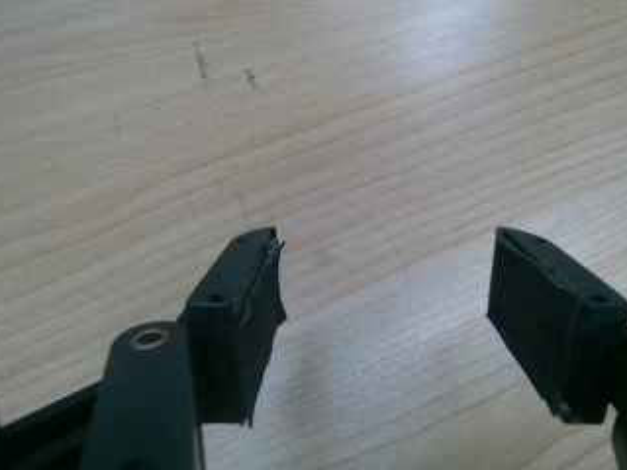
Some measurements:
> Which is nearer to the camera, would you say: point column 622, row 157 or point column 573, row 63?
point column 622, row 157
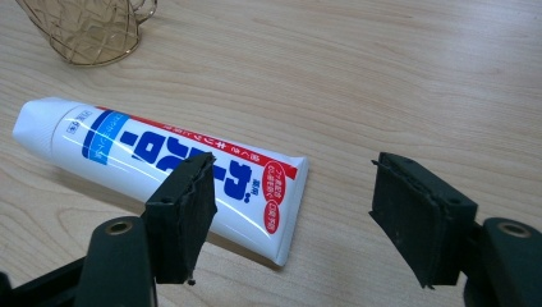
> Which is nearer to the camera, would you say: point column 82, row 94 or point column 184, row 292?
point column 184, row 292
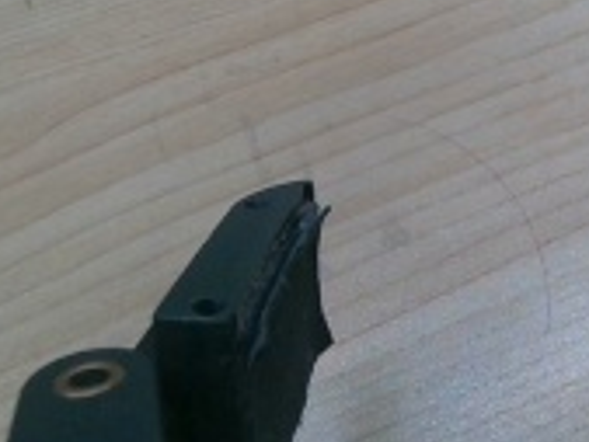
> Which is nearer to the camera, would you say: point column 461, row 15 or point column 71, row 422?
point column 71, row 422
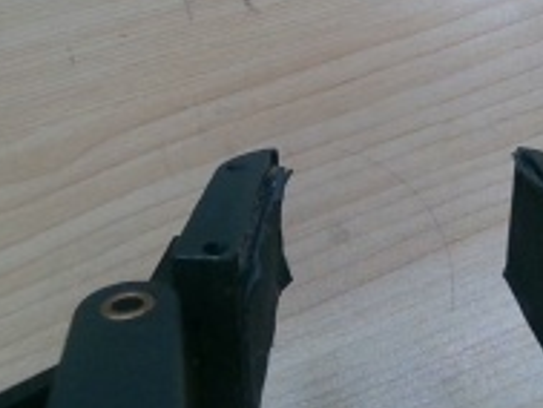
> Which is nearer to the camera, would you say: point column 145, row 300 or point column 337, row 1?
point column 145, row 300
